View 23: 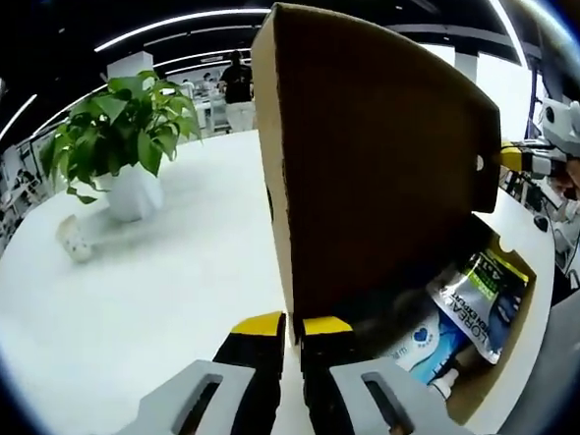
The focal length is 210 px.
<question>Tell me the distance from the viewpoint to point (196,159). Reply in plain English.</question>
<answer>That's 634 millimeters.</answer>
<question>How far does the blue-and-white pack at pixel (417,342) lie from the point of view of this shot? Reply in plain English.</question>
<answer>Looks like 141 millimeters.</answer>
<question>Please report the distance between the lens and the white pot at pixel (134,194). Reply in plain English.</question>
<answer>Depth: 333 millimeters.</answer>
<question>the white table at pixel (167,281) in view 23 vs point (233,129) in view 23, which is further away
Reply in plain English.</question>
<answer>Point (233,129) in view 23 is further away.</answer>
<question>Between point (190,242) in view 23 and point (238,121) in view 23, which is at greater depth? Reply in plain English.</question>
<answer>My answer is point (238,121) in view 23.</answer>
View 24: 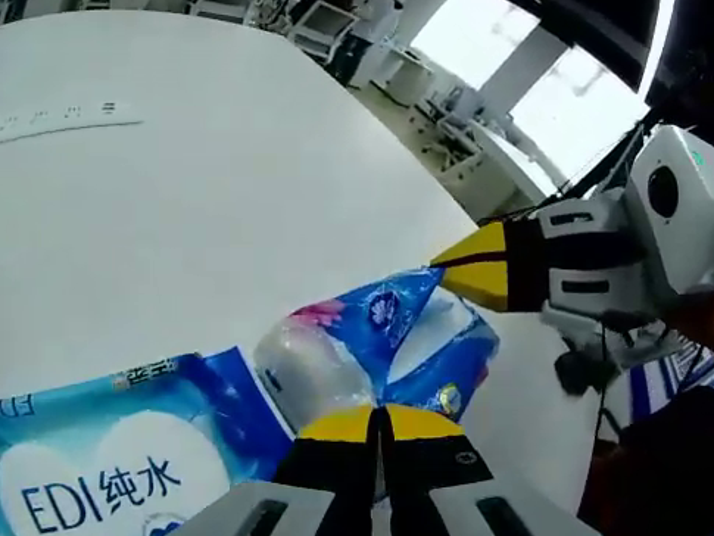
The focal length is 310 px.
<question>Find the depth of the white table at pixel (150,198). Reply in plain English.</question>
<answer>It's roughly 188 millimeters from the lens.</answer>
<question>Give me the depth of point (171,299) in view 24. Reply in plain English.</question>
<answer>The depth is 157 millimeters.</answer>
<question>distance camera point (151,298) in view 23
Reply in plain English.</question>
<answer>Roughly 226 millimeters.</answer>
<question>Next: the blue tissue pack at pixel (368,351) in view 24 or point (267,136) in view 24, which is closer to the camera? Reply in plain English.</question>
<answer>The blue tissue pack at pixel (368,351) in view 24 is closer.</answer>
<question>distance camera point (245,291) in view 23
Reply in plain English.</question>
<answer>It's 245 millimeters away.</answer>
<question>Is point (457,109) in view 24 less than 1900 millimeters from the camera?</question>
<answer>nope</answer>
